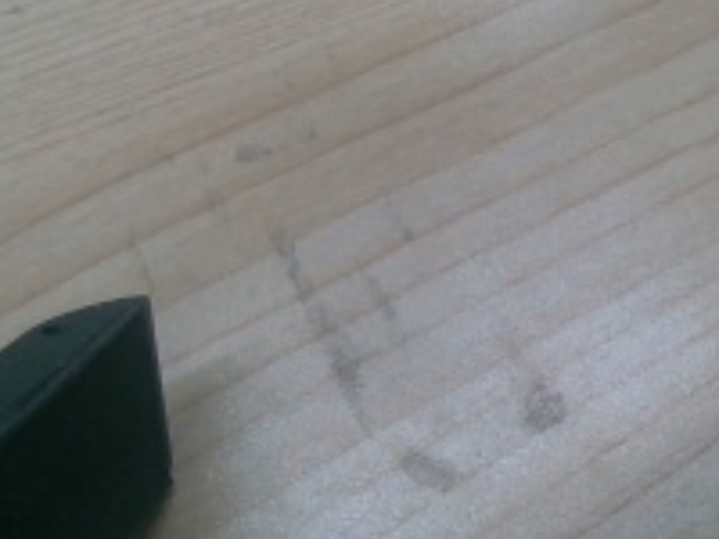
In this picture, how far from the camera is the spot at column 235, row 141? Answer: It's roughly 0.154 meters from the lens.
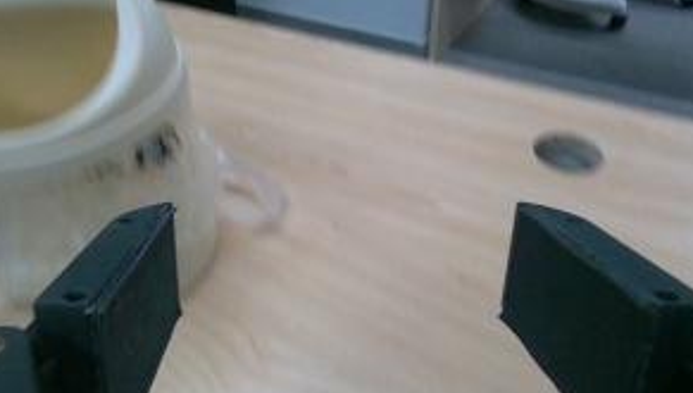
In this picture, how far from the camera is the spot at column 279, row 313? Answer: It's roughly 0.303 meters from the lens.
